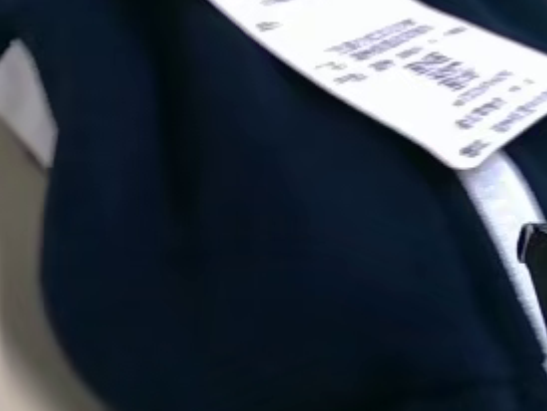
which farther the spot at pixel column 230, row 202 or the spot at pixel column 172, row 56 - The spot at pixel column 172, row 56
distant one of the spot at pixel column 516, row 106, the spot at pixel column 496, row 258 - The spot at pixel column 516, row 106
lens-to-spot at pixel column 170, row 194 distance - 16 cm
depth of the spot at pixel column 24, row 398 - 15 cm
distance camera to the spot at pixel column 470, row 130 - 16 cm
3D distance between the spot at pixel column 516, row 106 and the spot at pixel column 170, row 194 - 8 cm
